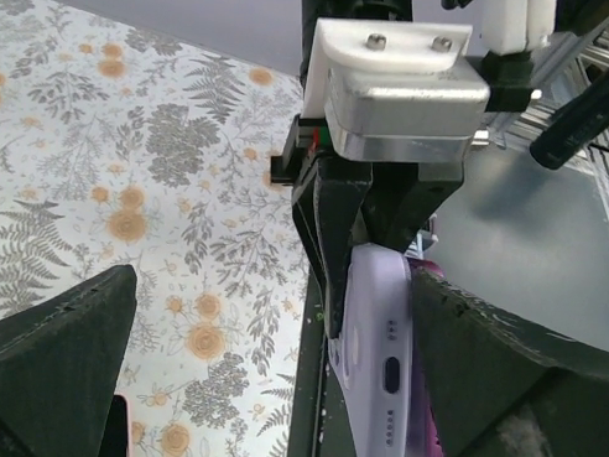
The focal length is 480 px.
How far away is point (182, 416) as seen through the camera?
19.11 inches

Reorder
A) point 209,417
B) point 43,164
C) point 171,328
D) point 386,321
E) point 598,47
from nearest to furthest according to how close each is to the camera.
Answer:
1. point 386,321
2. point 209,417
3. point 171,328
4. point 43,164
5. point 598,47

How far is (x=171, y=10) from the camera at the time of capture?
2.654 feet

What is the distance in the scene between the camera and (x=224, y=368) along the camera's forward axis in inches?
20.68

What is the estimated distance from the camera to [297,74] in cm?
84.1

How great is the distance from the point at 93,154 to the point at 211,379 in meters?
0.330

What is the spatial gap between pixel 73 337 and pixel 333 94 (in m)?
0.097

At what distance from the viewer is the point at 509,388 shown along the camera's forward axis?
88 mm

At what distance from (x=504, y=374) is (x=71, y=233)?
0.553 m

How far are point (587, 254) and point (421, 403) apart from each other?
0.791 m

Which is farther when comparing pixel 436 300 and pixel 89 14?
pixel 89 14

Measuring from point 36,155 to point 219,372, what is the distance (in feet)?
1.166

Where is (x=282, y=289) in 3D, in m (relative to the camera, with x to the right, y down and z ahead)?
(-0.028, 0.075, 0.602)

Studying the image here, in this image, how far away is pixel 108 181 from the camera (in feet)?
1.971

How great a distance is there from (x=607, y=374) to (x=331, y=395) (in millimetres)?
504

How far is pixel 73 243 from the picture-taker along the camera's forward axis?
543 mm

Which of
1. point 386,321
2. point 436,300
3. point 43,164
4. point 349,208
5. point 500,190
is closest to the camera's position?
point 436,300

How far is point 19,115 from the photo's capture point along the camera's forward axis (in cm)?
60.8

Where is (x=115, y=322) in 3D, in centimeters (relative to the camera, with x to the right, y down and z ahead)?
(-5.1, 2.5, 12.8)

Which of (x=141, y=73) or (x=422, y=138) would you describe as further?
(x=141, y=73)

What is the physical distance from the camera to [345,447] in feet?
1.714

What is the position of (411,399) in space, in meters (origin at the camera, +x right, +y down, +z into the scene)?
(0.034, 0.055, 0.157)

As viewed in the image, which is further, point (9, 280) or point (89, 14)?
point (89, 14)
